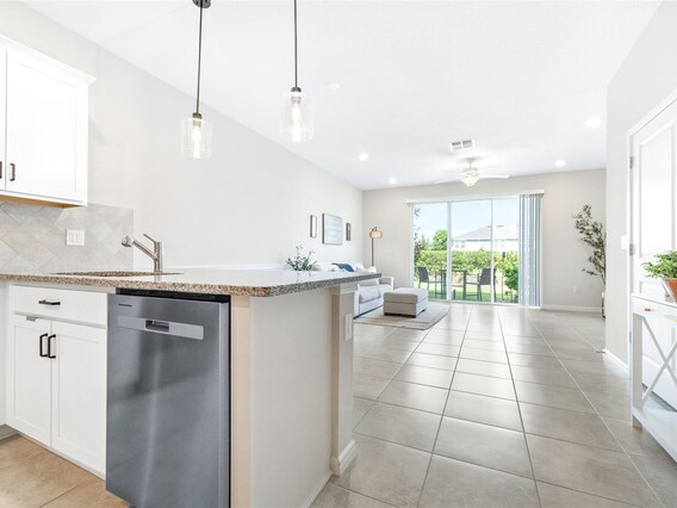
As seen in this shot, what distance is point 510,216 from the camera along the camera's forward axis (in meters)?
7.22

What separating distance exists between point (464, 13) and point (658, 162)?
1.78 m

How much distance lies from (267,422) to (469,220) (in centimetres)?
726

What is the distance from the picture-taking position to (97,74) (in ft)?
8.45

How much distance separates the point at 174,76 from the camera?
308cm

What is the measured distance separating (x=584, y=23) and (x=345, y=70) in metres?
1.85

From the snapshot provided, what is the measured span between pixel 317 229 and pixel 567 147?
421 centimetres

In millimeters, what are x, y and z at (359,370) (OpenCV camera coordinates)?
(184, 1048, 2979)

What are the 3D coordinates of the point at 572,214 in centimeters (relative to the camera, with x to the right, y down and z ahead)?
(455, -78, 661)

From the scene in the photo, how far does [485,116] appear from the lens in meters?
4.08

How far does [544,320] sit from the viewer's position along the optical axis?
5.51 meters

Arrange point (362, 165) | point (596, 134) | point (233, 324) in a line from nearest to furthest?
point (233, 324), point (596, 134), point (362, 165)

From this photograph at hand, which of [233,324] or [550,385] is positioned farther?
[550,385]

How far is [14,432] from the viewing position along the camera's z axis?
6.07 ft

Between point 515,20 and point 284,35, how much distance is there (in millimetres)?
1716

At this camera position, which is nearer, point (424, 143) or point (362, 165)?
point (424, 143)

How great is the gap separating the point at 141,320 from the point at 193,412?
0.39 m

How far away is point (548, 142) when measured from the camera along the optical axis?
4995 millimetres

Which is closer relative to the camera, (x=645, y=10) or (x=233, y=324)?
(x=233, y=324)

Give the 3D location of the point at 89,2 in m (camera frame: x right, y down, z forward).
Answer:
(-1.69, -1.70, 2.16)

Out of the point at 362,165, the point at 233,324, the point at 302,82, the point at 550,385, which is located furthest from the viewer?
the point at 362,165

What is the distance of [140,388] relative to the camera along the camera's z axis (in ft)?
3.98

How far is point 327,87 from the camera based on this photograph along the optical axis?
11.0 feet
